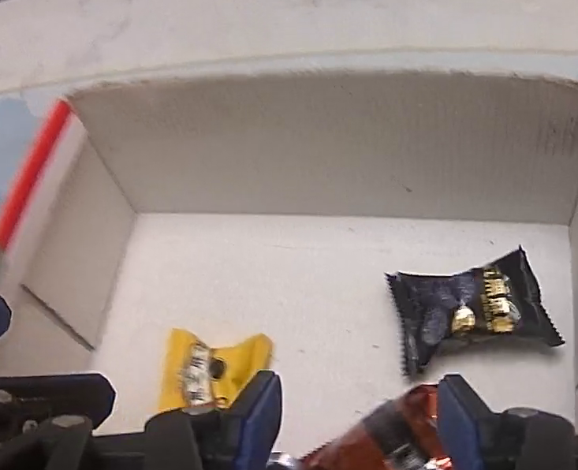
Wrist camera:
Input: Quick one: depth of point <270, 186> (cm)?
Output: 33.7 centimetres
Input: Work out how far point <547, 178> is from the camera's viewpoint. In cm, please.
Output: 28.3 centimetres
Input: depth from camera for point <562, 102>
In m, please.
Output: 0.240 metres
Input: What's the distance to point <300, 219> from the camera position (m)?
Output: 0.353 metres
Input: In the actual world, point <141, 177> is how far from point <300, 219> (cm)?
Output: 10.1 centimetres
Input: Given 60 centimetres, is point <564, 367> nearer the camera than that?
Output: yes
